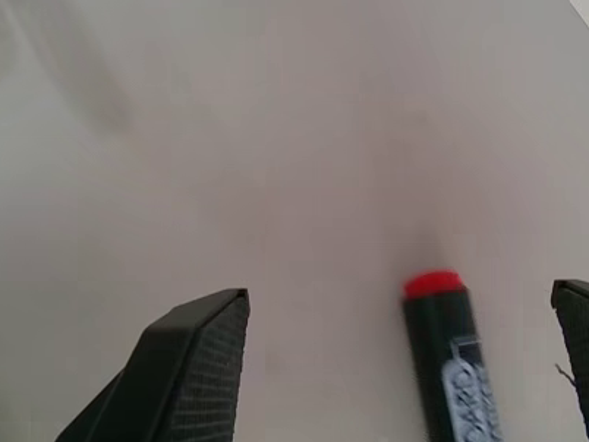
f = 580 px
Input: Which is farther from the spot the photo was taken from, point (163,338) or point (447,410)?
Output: point (447,410)
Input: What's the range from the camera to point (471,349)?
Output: around 166 millimeters
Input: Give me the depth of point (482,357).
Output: around 167 millimeters
